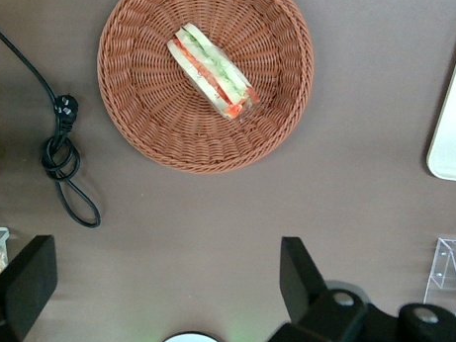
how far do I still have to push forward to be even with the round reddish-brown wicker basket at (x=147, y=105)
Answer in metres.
0.420m
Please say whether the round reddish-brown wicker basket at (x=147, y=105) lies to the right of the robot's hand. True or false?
false
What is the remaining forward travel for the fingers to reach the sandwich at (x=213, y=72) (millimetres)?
328mm
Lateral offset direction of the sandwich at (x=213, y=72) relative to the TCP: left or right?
right
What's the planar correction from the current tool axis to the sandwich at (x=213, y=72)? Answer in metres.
right by 0.031m, up by 0.058m
